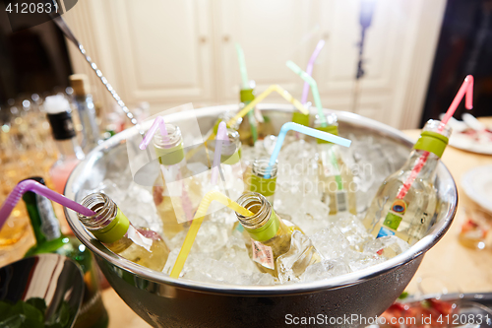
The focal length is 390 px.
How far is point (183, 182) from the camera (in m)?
0.457
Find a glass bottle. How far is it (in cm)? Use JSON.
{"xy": [416, 195], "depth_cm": 48.5}
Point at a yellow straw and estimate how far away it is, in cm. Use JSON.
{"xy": [250, 107], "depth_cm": 50.5}
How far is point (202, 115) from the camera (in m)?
0.637
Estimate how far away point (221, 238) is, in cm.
47.6
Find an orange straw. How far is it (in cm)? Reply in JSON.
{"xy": [445, 120], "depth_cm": 43.8}
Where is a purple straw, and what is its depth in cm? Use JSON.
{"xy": [311, 69], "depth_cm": 52.2}
